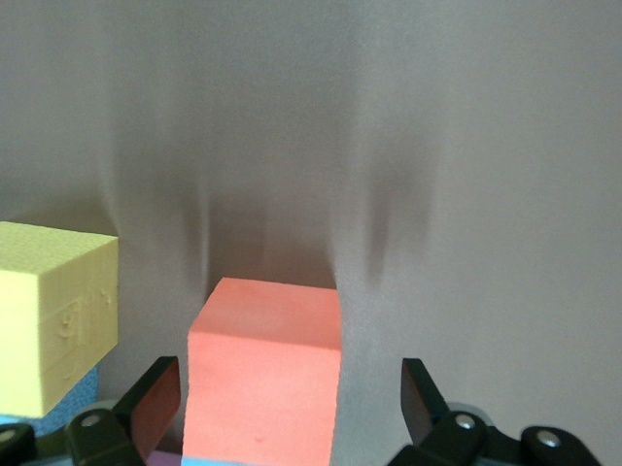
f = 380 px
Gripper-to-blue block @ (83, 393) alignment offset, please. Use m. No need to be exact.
Left 0.11 m, down 0.03 m
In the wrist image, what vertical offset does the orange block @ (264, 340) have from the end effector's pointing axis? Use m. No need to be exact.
Up 0.03 m
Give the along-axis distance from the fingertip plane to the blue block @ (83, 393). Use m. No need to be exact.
0.03 m
